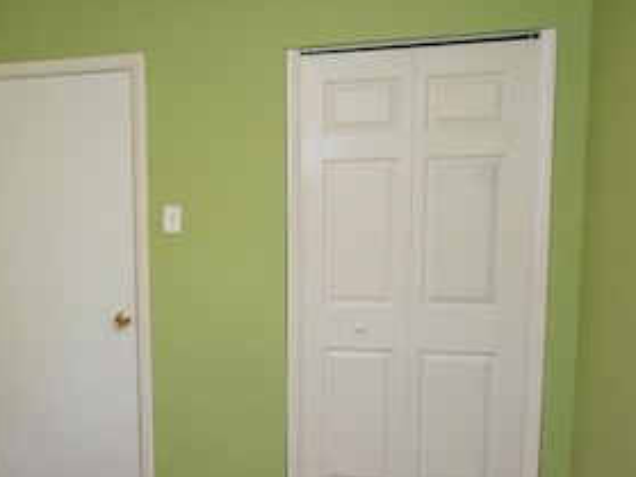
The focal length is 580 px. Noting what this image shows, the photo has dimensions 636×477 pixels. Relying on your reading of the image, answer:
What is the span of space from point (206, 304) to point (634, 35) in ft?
5.61

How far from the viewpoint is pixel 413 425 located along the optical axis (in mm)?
2532

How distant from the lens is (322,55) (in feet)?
8.08

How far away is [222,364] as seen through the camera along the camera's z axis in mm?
2467

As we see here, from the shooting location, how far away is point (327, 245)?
249 cm

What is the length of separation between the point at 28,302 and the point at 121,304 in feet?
1.49

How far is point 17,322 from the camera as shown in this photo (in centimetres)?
243

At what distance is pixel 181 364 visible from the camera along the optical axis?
2.46 meters

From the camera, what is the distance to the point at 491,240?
8.21 feet

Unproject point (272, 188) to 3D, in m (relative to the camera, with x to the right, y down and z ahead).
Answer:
(-0.21, -0.20, 2.44)

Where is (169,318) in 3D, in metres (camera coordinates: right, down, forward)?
(-0.65, 0.35, 2.45)

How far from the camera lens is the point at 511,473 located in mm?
2545

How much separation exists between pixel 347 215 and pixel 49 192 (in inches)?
50.9

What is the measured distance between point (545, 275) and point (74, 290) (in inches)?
75.4

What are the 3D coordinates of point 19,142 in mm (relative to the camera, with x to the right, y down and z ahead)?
(-1330, -434, 2393)

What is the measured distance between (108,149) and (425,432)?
179cm

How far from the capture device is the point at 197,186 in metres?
2.43

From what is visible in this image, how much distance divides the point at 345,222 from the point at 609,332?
966 mm
